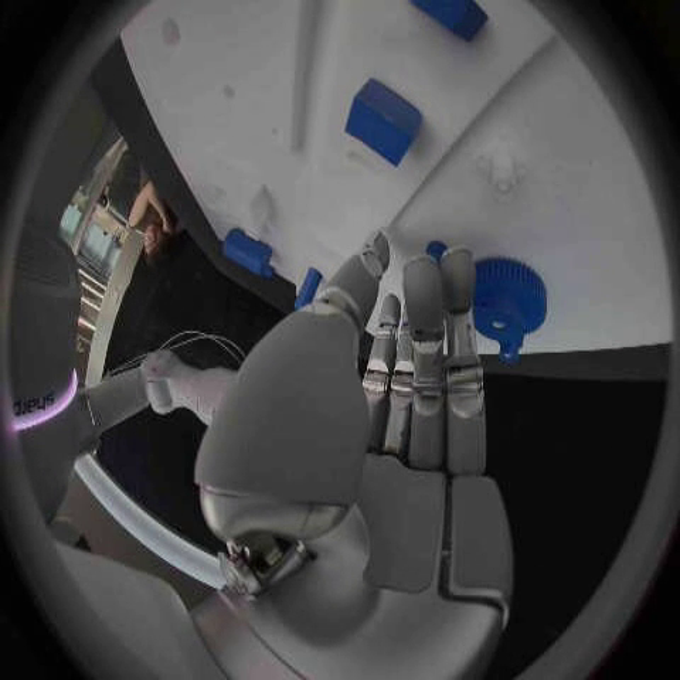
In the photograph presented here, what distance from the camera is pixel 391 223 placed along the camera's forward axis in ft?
0.348

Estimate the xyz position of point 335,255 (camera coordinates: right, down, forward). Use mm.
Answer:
(-7, -60, 162)

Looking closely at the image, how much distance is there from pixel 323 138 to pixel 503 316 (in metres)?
0.127

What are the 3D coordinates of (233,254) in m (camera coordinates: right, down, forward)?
(-0.134, -0.084, 0.202)

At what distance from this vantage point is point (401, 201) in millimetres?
85

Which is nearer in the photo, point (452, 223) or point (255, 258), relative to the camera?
point (452, 223)

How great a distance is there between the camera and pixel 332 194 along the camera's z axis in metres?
0.104

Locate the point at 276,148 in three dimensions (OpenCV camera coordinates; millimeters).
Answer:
(-38, -89, 85)

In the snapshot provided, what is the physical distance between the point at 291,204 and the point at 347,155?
0.231ft

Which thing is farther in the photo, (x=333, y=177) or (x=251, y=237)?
(x=251, y=237)

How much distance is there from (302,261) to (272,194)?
0.262 feet

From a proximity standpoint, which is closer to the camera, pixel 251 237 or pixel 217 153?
pixel 217 153

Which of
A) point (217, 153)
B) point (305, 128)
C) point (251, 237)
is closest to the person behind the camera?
point (305, 128)

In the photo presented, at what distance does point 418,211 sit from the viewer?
0.296 feet

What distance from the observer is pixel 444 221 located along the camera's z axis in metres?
0.087

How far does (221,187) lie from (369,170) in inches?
5.31

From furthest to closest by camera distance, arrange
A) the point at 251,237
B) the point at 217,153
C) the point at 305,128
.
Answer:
the point at 251,237 > the point at 217,153 > the point at 305,128

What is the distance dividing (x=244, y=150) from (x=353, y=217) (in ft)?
0.271

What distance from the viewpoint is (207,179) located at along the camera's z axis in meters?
0.121

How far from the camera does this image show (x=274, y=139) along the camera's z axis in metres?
0.079

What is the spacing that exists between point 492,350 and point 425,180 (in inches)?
6.67

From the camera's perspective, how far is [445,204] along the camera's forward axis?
0.078 m

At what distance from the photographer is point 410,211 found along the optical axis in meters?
0.093
